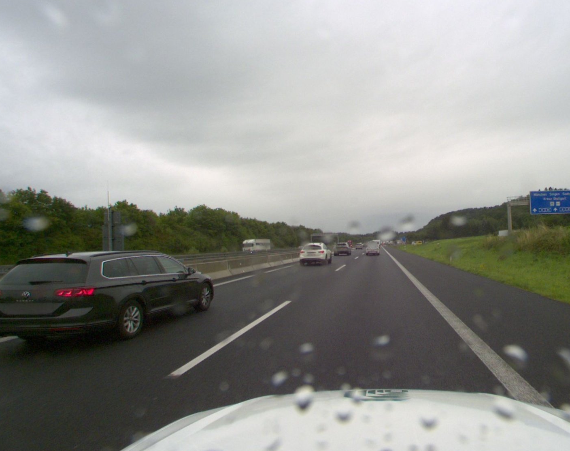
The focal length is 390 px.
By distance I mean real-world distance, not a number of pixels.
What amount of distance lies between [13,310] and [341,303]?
21.0 feet

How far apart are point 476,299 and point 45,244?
248 ft

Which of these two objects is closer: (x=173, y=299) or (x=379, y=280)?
(x=173, y=299)

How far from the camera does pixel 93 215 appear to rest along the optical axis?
8413 cm

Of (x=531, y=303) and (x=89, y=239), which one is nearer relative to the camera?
(x=531, y=303)

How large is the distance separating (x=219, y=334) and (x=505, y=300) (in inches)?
277

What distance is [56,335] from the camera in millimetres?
5902

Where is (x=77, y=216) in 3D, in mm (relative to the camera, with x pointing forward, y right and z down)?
(78802, -34725, -1332)

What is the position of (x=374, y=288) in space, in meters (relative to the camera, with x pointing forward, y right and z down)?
(12.82, 3.10, 2.09)

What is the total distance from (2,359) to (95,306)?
3.87ft

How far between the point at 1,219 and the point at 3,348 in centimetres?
7333

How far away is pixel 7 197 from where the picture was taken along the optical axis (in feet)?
242

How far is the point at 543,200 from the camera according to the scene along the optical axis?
5991cm

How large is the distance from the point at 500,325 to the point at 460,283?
751 centimetres

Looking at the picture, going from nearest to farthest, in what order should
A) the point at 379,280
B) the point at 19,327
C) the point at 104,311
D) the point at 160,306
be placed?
the point at 19,327 → the point at 104,311 → the point at 160,306 → the point at 379,280

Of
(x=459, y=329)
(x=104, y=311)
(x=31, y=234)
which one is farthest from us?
(x=31, y=234)

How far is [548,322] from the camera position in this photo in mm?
6394

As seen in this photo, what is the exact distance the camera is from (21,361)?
6.26 meters

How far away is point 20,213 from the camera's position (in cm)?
7093

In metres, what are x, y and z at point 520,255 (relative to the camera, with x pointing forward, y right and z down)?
(21.84, 14.68, 1.81)

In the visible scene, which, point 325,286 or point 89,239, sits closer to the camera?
point 325,286

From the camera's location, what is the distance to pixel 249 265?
77.4ft

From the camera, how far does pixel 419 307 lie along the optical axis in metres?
8.65
